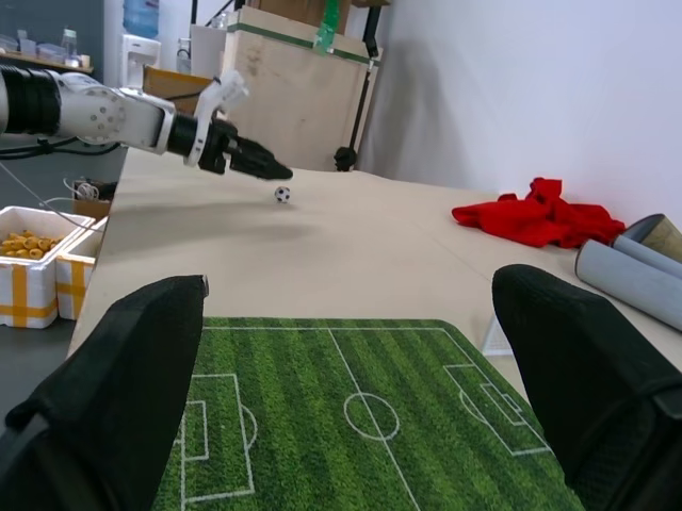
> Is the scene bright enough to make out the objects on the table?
Yes, the scene is brightly lit and the objects on the table are easy to make out.
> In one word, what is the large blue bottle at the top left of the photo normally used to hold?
Water
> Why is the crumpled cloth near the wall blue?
The crumpled cloth near the wall is actually red, not blue.
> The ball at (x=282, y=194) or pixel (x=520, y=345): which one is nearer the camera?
pixel (x=520, y=345)
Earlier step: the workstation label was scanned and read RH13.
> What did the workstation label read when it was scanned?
It read RH13.
